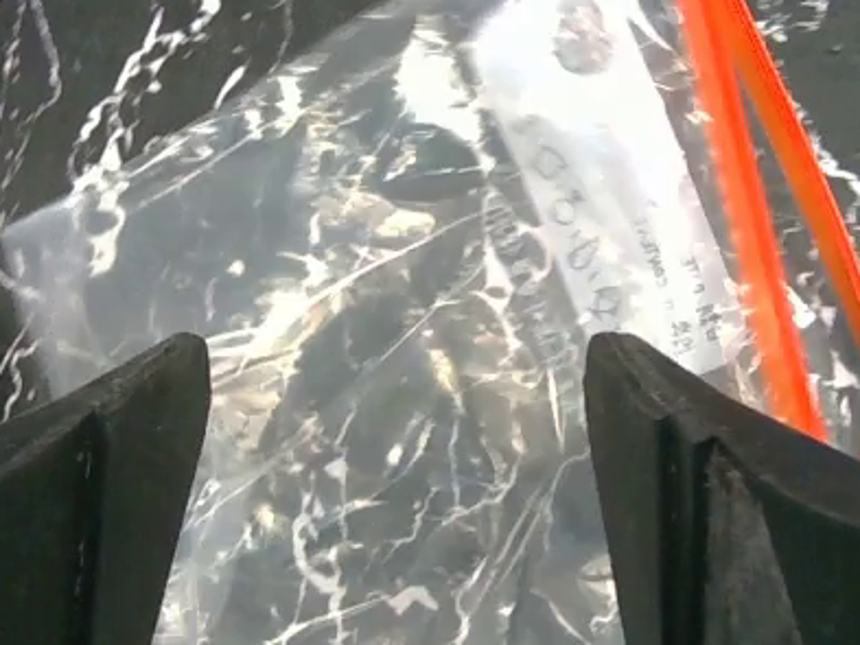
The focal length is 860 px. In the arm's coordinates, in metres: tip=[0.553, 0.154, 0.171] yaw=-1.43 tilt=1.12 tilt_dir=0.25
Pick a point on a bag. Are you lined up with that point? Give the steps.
Bag: at (517, 165)
Going straight down, the gripper lands at: (502, 396)
Error right in the picture ≈ 0.007 m
Error up in the picture ≈ 0.082 m
Picture right, in the arm's axes = (cos(yaw), sin(yaw)) = (cos(-1.43), sin(-1.43)) = (0.140, -0.990)
Picture up, in the arm's axes = (-sin(yaw), cos(yaw)) = (0.990, 0.140)
Move = error right · picture right + error up · picture up = 0.007 · (0.140, -0.990) + 0.082 · (0.990, 0.140) = (0.082, 0.005) m
Goal = tip + move = (0.553, 0.154) + (0.082, 0.005) = (0.635, 0.159) m
Length of the move = √(0.082² + 0.005²) = 0.082 m
Lined up (within 0.02 m)? 0.082 ≥ 0.02, so no
